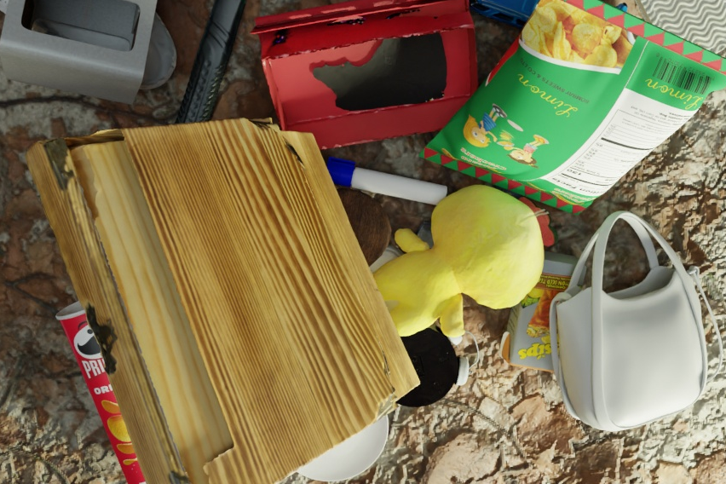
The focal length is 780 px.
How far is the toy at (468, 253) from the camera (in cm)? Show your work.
Edge pixels: (387, 308), (536, 214)
Actual span: about 18.2 cm
Apparent span = sqrt((536 - 387)^2 + (308 - 214)^2) = 176 px
Distance = focal length * actual span / apparent span = 780 * 18.2 / 176 = 80.7 cm
